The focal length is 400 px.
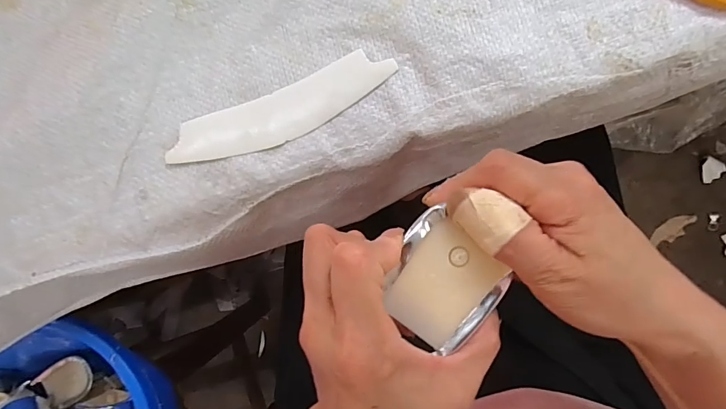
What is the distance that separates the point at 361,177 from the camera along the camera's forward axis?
271 millimetres

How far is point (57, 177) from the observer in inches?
10.60

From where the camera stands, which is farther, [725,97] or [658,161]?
[658,161]

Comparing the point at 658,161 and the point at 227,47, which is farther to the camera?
the point at 658,161

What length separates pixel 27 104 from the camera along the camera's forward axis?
270mm

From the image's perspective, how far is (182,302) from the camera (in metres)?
1.00

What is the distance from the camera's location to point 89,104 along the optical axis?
26.6cm

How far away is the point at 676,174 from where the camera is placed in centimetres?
88.6

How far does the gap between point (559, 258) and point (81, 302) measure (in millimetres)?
354

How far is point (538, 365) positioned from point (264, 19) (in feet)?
1.07

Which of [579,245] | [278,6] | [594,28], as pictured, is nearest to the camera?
[579,245]

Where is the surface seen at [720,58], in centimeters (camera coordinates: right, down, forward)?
(21.4, -8.7, 24.2)

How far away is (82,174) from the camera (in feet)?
0.88

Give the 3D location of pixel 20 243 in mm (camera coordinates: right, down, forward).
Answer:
(-230, 26, 270)

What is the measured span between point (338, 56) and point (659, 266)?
20.7 cm

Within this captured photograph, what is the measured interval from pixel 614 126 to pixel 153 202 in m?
0.79

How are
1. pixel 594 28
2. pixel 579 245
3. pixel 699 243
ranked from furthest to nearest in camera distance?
1. pixel 699 243
2. pixel 594 28
3. pixel 579 245

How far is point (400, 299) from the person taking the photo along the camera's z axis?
0.18 m

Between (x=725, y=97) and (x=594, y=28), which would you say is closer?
(x=594, y=28)

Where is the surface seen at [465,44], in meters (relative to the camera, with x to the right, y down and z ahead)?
(0.063, -0.098, 0.248)

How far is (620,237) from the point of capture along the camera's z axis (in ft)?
0.53

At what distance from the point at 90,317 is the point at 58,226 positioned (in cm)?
81.6

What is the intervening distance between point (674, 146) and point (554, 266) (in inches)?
33.02
